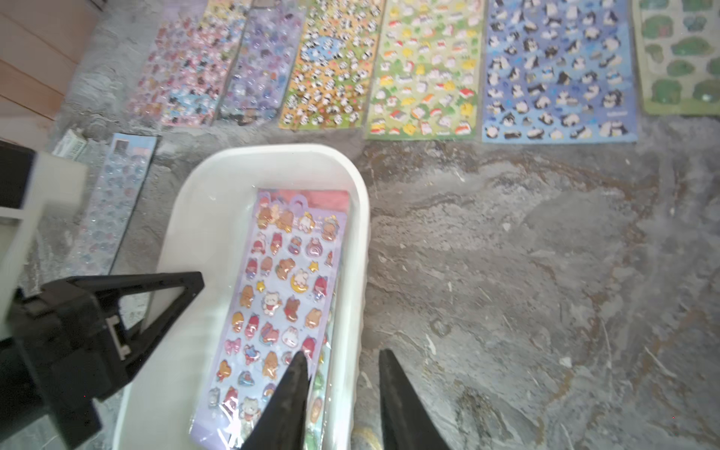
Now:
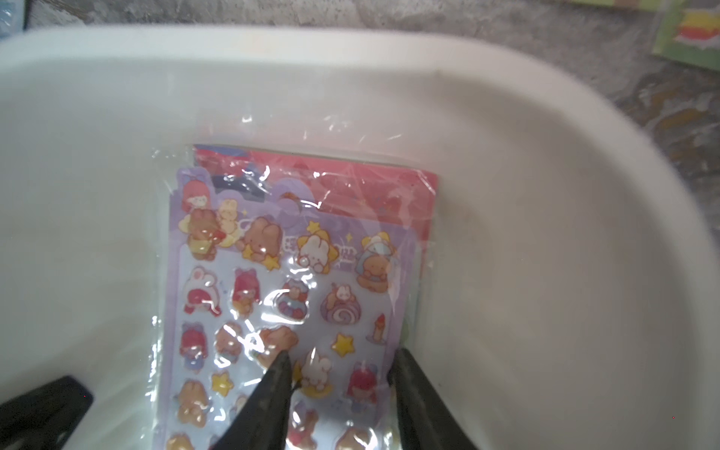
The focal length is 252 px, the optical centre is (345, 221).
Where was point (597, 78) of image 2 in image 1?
[349, 153]
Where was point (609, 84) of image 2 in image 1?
[353, 154]
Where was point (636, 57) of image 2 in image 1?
[360, 144]
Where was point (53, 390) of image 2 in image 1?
moved
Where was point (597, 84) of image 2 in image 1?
[350, 155]
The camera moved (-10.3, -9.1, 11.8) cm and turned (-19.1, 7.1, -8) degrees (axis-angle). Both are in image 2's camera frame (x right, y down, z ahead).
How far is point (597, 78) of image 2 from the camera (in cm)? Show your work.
Match in image 1: (349, 153)
Lens distortion: small, but non-square pixels can throw off triangulation
Depth ≈ 9.3 cm
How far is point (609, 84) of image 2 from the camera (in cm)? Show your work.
Match in image 1: (353, 154)
Lens distortion: small, but non-square pixels can throw off triangulation
Depth ≈ 9.2 cm
